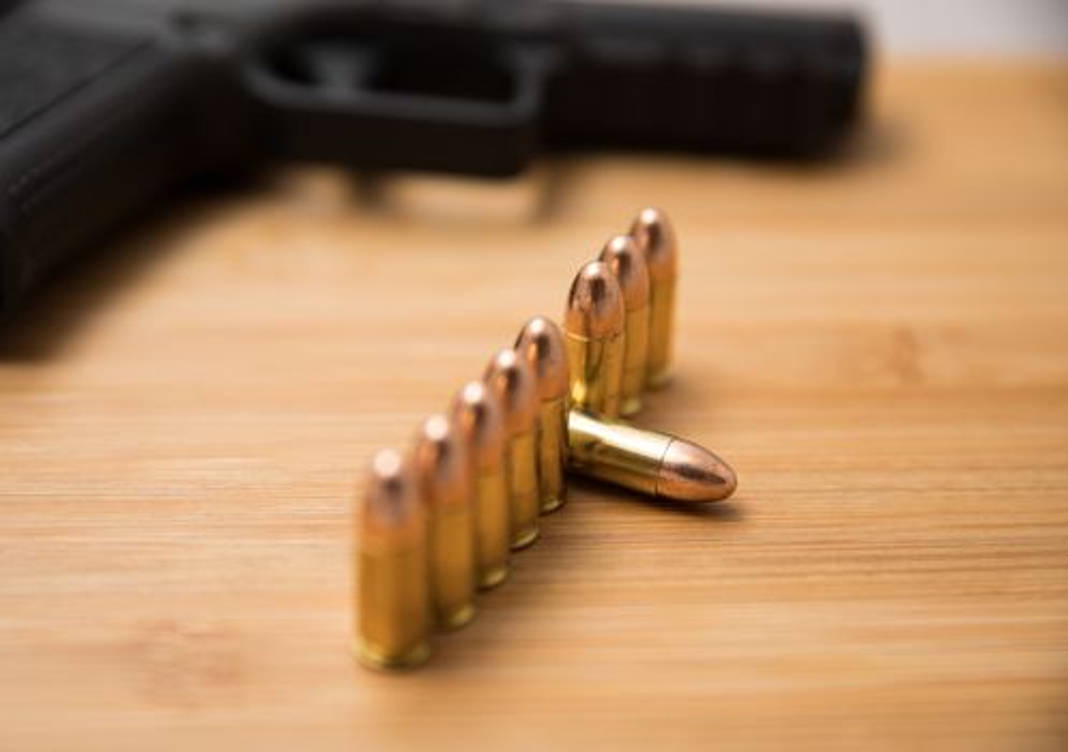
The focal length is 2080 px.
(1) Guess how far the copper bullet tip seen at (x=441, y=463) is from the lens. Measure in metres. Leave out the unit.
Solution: 0.279
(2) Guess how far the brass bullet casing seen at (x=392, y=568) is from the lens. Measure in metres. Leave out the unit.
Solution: 0.275
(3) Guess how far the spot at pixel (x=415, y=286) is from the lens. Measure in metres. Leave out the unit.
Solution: 0.380
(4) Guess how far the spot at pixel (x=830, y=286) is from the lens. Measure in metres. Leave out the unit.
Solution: 0.383
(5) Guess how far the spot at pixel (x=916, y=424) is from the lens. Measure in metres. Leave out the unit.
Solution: 0.339
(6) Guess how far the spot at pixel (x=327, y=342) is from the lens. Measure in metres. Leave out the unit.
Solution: 0.359
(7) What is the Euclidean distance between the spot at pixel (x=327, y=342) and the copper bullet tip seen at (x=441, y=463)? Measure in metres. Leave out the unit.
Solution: 0.085
